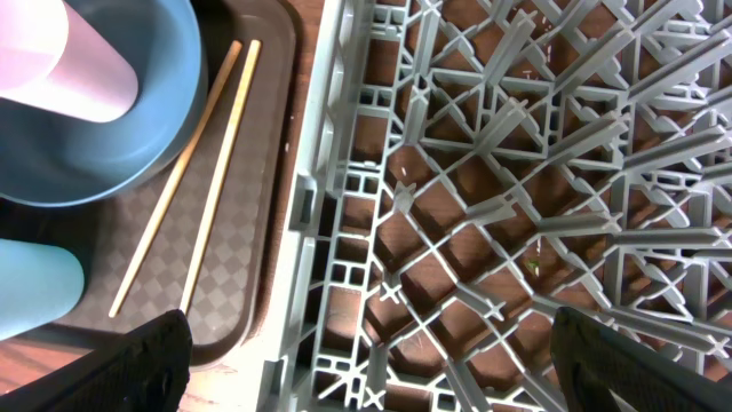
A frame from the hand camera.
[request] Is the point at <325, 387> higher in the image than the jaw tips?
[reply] no
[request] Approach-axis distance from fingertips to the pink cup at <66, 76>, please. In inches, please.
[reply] about 6.8 inches
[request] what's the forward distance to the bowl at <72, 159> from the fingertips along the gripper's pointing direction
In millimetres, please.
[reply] about 218 millimetres
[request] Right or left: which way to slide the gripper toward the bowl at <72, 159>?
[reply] left
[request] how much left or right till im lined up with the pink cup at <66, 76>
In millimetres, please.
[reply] left by 188 millimetres
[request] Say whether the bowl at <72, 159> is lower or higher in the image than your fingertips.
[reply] higher
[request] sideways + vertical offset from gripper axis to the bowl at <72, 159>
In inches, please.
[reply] left by 9.5 inches; down by 0.8 inches
